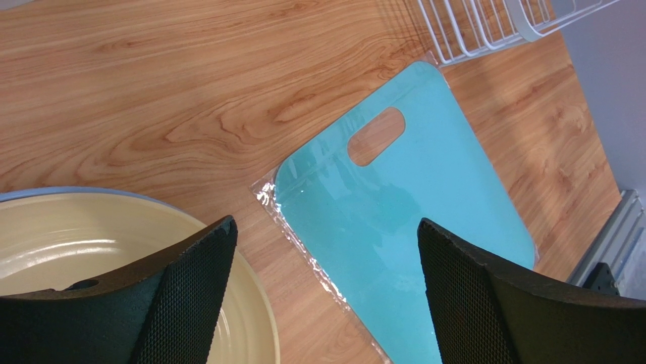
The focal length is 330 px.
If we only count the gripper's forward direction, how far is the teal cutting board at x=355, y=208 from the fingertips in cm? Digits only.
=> 9.3
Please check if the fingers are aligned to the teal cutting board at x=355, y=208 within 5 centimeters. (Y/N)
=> N.
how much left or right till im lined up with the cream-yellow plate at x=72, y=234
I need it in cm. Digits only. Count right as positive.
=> -14.5
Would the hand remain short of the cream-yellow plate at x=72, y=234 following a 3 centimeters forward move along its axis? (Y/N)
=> N.
